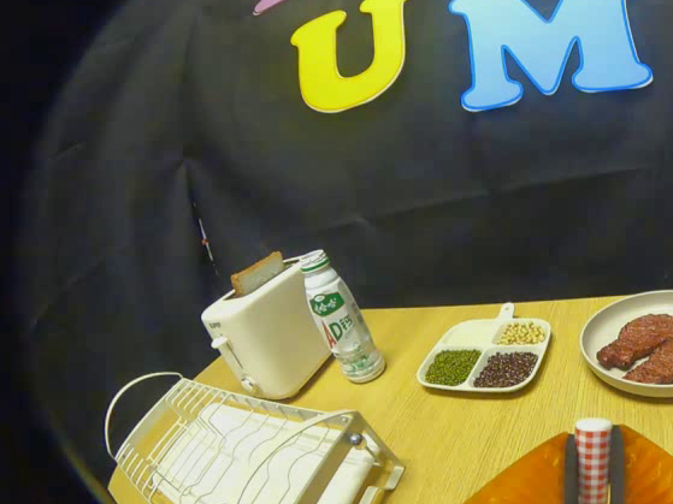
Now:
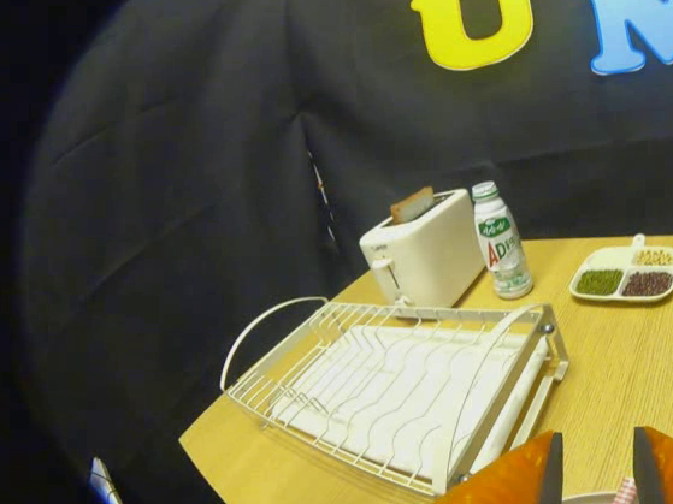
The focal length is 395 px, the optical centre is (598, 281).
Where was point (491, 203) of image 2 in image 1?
[321, 276]
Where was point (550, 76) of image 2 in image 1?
[423, 114]
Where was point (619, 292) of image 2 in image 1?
[471, 381]
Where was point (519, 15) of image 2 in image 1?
[391, 46]
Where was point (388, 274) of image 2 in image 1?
[230, 353]
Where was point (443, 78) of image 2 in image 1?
[315, 121]
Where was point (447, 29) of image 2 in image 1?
[320, 66]
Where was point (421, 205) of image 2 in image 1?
[265, 274]
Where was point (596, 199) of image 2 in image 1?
[471, 254]
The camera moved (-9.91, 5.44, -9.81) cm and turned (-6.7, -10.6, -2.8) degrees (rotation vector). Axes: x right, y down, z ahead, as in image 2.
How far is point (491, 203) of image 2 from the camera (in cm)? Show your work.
In image 1: (321, 276)
Lens distortion: too large to triangulate
Estimated depth ≈ 52.8 cm
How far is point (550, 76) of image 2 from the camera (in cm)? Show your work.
In image 1: (423, 114)
Lens distortion: too large to triangulate
Estimated depth ≈ 71.8 cm
